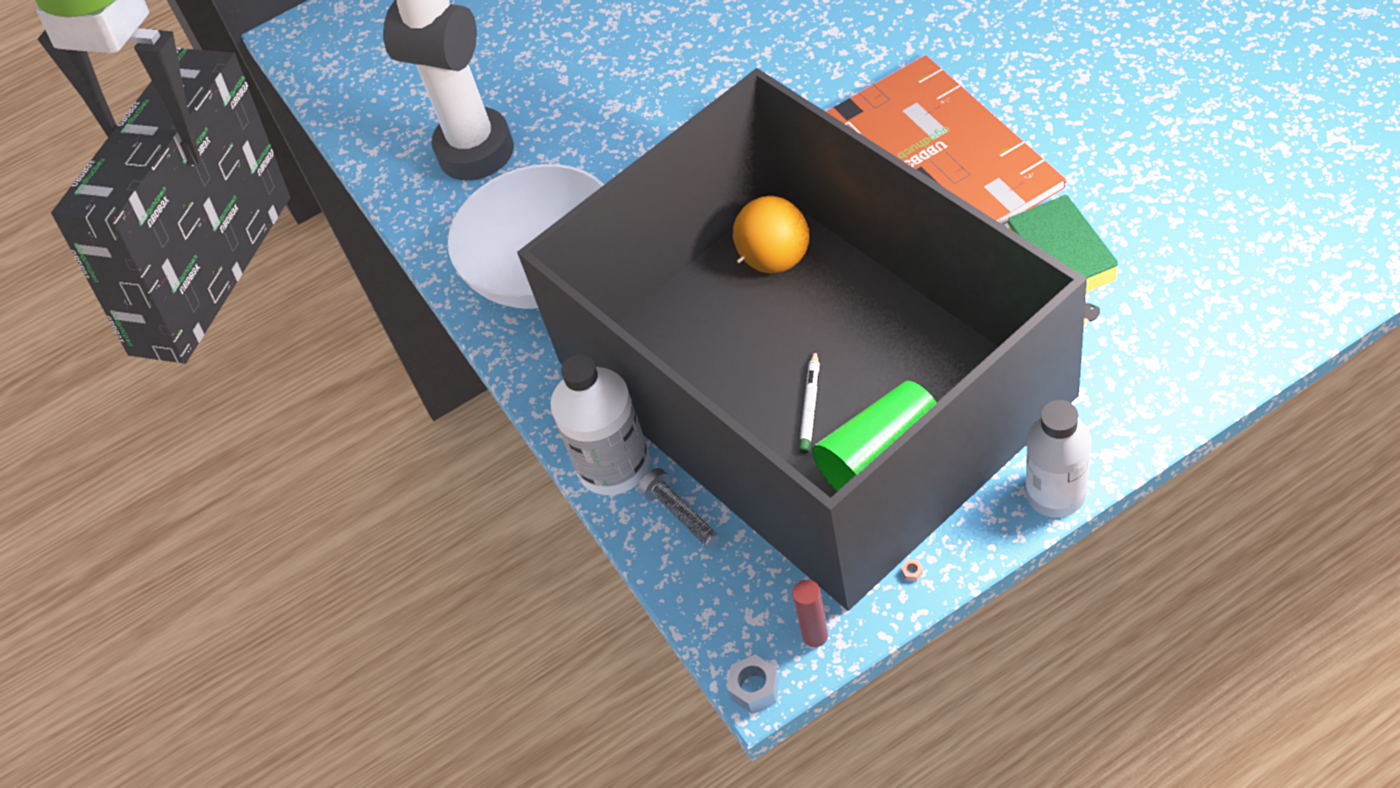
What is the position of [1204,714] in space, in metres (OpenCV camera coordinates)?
(0.676, 0.429, 2.111)

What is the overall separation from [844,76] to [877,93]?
0.191 ft

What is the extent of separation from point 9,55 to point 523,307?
2288 millimetres

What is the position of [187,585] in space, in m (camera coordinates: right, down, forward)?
(-0.809, 0.302, 2.488)

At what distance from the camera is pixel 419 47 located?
5.169ft

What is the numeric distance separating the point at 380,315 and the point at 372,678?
54.2 cm

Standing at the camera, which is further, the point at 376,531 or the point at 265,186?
the point at 376,531

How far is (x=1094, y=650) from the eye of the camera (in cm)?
218.8

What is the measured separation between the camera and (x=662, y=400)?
136.8cm

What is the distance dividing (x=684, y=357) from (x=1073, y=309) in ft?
1.287

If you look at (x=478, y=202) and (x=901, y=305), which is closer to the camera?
(x=901, y=305)

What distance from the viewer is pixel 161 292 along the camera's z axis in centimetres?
124.6

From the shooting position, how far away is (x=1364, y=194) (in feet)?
4.986

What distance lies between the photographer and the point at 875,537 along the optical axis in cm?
130.1

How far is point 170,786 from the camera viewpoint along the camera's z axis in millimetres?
2290

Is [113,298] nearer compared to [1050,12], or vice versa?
[113,298]

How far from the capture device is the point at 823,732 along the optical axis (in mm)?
2181
